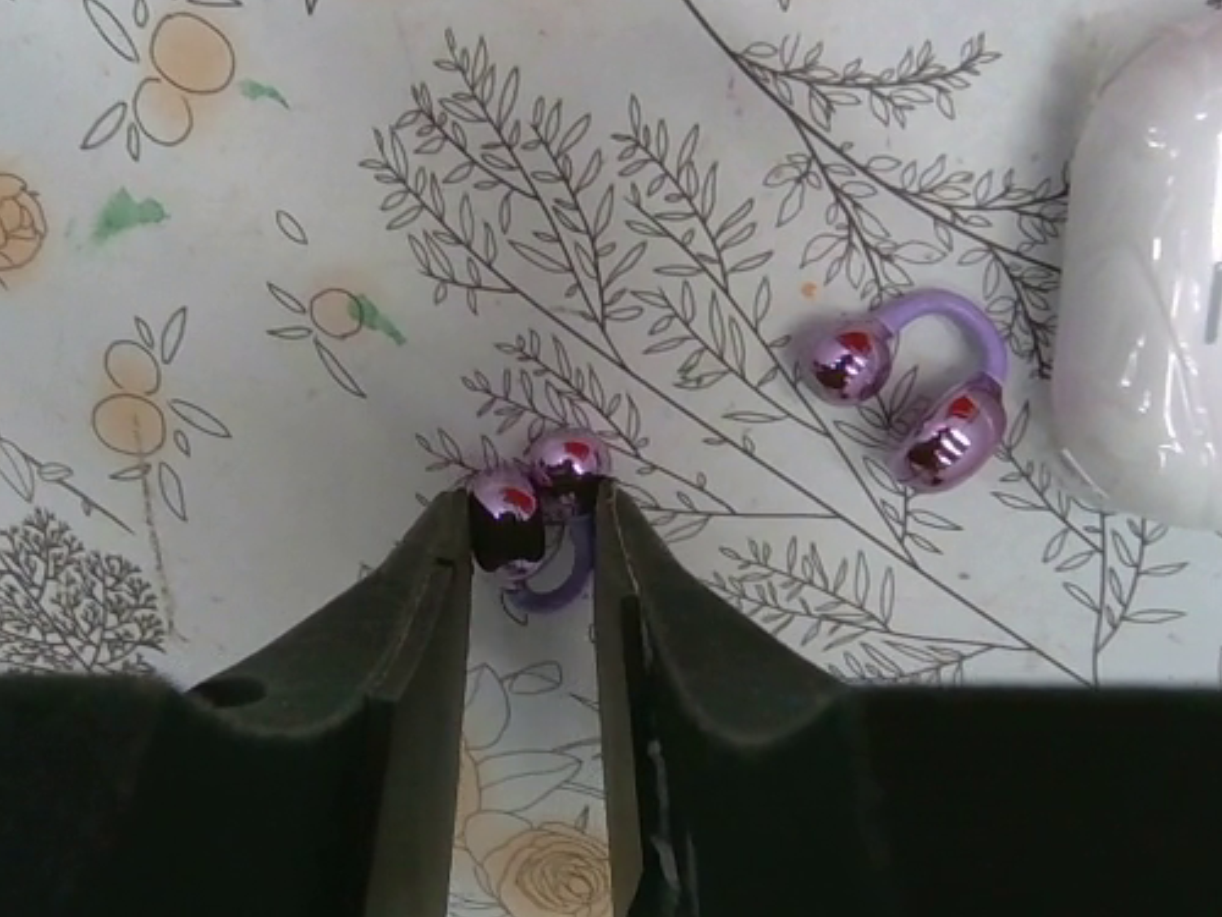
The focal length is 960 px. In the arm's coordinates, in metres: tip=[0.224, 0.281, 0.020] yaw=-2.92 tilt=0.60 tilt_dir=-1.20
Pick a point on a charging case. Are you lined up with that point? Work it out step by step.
Charging case: at (1191, 292)
Going straight down, the gripper lands at: (534, 513)
Gap right in the image: about 0.081 m
Gap up in the image: about 0.039 m
Image right, in the arm's axes = (cos(yaw), sin(yaw)) = (cos(-2.92), sin(-2.92)) = (-0.976, -0.220)
Image up, in the arm's axes = (-sin(yaw), cos(yaw)) = (0.220, -0.976)
Move = gap right * image right + gap up * image up = 0.081 * (-0.976, -0.220) + 0.039 * (0.220, -0.976) = (-0.070, -0.056) m
New position = tip + move = (0.224, 0.281) + (-0.070, -0.056) = (0.154, 0.225) m
Length of the move = sqrt((-0.070)^2 + (-0.056)^2) = 0.090 m
Lined up (within 0.02 m)? 0.090 >= 0.02, so no
